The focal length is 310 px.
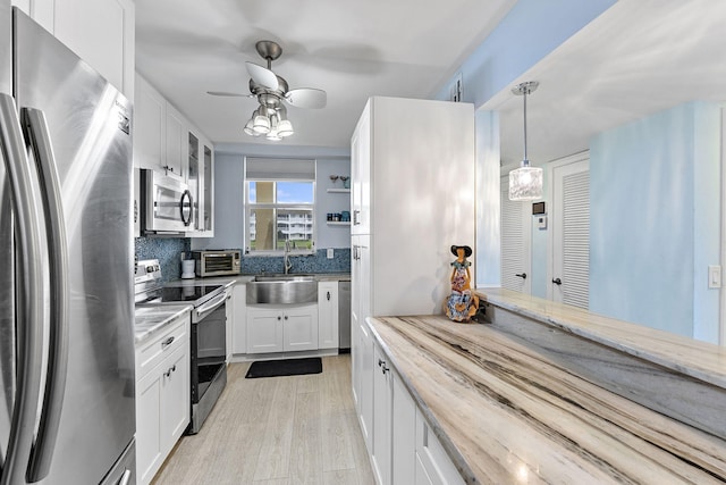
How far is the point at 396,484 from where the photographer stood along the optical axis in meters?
1.22

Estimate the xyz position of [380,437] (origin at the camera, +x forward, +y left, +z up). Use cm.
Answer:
(150, -8, -93)

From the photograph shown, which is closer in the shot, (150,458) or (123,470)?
(123,470)

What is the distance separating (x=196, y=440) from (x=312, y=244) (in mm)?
2411

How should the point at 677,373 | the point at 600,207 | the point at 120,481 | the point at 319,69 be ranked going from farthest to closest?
the point at 600,207
the point at 319,69
the point at 120,481
the point at 677,373

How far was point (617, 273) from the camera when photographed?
2373mm

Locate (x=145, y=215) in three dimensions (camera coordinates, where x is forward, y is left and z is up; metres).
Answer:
(2.17, 1.50, 0.19)

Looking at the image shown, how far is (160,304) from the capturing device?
2.02 m

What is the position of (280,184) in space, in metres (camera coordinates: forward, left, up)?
(4.05, 1.06, 0.74)

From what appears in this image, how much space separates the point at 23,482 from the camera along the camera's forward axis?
61 cm

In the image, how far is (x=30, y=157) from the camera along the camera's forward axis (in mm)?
637

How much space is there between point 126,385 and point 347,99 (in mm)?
2284

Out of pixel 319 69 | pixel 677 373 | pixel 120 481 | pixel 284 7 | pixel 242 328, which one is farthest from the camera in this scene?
pixel 242 328

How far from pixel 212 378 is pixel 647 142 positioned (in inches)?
140

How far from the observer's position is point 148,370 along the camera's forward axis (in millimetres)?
1550

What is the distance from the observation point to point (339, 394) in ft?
8.73

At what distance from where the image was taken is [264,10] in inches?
61.1

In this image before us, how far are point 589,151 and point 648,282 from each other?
1.17 metres

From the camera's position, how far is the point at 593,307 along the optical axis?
8.55 feet

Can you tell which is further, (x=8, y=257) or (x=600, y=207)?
(x=600, y=207)

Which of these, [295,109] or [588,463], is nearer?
[588,463]

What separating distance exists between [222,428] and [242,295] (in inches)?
54.3

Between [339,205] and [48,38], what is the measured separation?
3.41m
